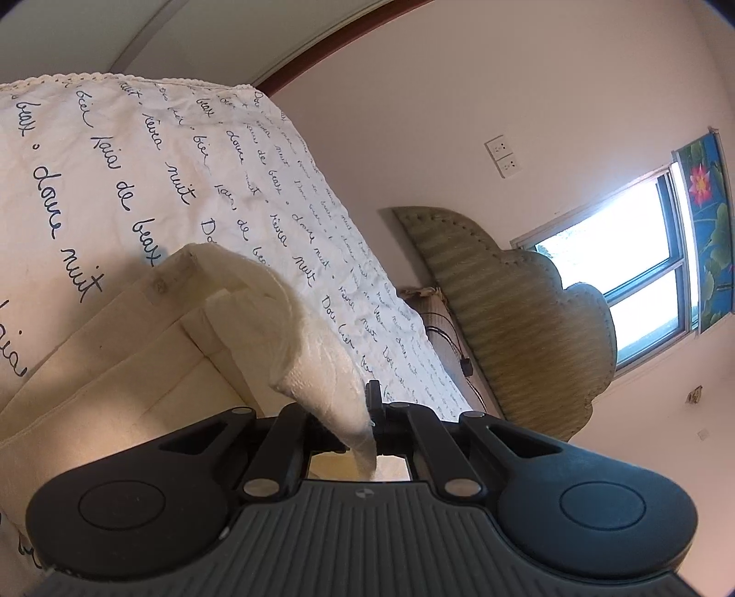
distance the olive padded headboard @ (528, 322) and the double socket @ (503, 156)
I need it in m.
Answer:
0.80 m
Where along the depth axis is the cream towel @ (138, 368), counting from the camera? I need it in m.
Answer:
0.18 m
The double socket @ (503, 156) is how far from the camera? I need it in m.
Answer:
1.30 m
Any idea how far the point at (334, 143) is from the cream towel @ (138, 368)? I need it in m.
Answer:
1.41 m
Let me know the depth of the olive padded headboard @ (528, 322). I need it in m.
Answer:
1.57 m
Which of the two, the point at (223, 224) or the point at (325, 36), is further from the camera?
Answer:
the point at (325, 36)
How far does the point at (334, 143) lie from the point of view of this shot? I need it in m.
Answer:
1.37 m
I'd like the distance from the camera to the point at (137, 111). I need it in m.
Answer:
0.23 m
